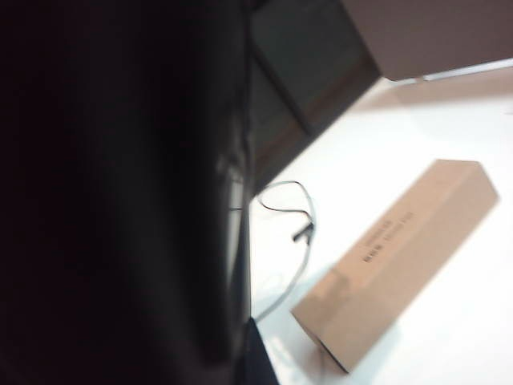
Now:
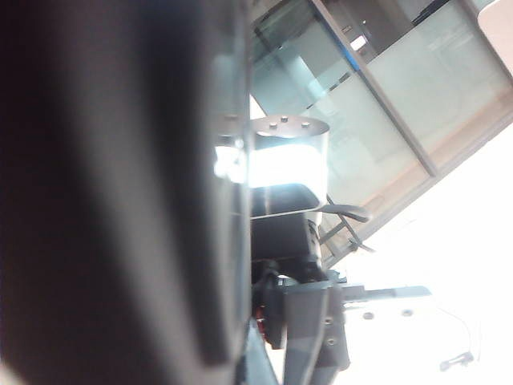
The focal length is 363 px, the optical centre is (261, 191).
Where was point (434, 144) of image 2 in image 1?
[310, 106]
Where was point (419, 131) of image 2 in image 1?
[296, 92]
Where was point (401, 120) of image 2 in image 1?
[280, 82]
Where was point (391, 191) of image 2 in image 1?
[274, 151]
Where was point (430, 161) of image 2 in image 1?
[306, 121]
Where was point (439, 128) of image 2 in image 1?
[314, 90]
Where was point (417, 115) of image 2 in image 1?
[294, 77]
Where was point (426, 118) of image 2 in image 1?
[302, 80]
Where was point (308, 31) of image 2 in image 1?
out of view
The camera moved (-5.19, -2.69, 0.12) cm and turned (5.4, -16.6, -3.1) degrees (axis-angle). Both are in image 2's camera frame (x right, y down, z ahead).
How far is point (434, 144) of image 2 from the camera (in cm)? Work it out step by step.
Match in image 1: (310, 106)
Lens distortion: small
Corrected for the turn = (310, 106) rotated by (-5.4, 16.6, 3.1) degrees = (427, 142)
Parallax in x = 427 - 434 = -7 px, too small to triangulate
Depth ~ 291.9 cm
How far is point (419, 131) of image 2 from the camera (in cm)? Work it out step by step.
Match in image 1: (296, 92)
Lens distortion: small
Corrected for the turn = (296, 92) rotated by (-5.4, 16.6, 3.1) degrees = (411, 127)
Parallax in x = 411 - 419 = -8 px, too small to triangulate
Depth ~ 291.5 cm
